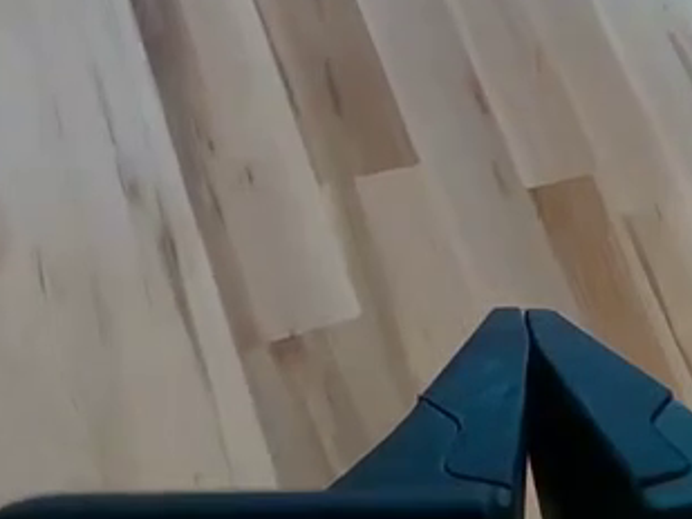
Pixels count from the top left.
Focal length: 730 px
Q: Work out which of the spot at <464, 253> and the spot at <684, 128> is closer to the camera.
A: The spot at <464, 253>
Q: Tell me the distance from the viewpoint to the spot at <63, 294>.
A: ~22.1 centimetres
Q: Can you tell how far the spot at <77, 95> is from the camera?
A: ~24.2 centimetres
